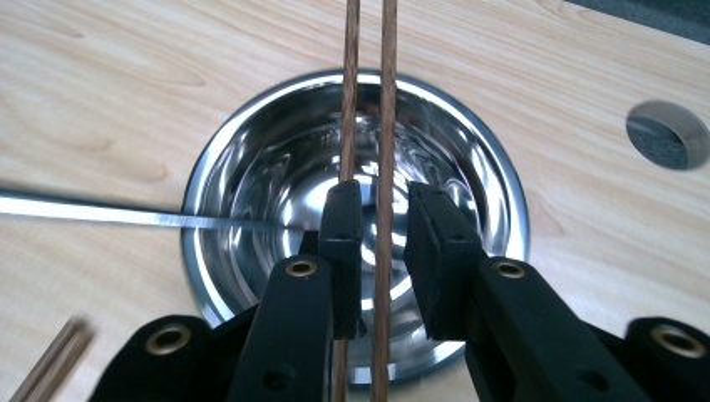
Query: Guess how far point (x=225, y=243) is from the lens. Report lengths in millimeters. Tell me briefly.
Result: Maybe 147 mm.
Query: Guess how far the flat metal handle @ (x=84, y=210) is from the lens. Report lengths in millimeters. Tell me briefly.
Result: Maybe 200 mm.
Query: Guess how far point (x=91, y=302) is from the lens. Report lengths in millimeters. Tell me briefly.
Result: Maybe 181 mm.
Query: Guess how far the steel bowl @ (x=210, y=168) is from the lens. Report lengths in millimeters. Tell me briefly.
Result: Maybe 153 mm.
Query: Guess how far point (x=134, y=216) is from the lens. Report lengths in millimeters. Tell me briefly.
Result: Maybe 199 mm.
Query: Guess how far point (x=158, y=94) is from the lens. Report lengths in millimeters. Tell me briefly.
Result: Maybe 230 mm.
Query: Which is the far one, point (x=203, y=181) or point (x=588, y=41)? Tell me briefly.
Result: The more distant is point (x=588, y=41).
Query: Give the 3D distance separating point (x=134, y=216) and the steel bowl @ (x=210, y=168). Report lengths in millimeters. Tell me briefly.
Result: My estimate is 78 mm.
